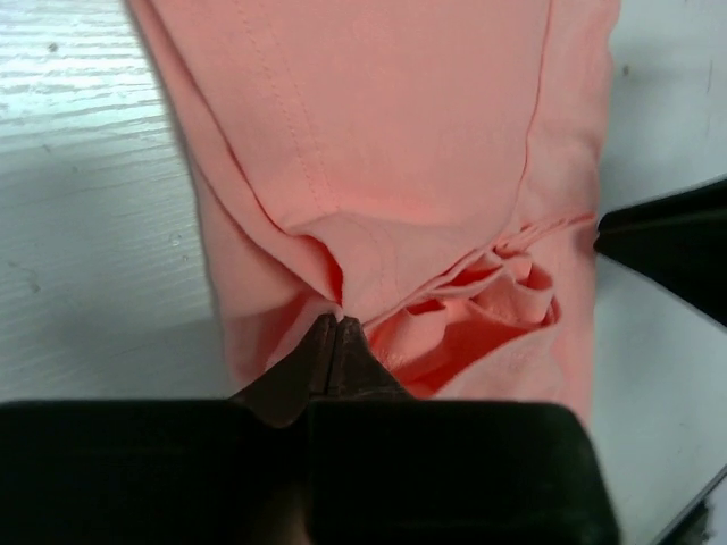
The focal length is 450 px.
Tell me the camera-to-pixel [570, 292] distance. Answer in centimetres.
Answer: 26.0 centimetres
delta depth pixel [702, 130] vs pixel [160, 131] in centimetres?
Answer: 19.0 centimetres
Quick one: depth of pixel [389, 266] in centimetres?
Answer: 17.8 centimetres
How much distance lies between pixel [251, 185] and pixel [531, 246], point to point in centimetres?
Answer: 15.2 centimetres
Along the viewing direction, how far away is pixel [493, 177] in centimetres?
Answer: 21.3 centimetres
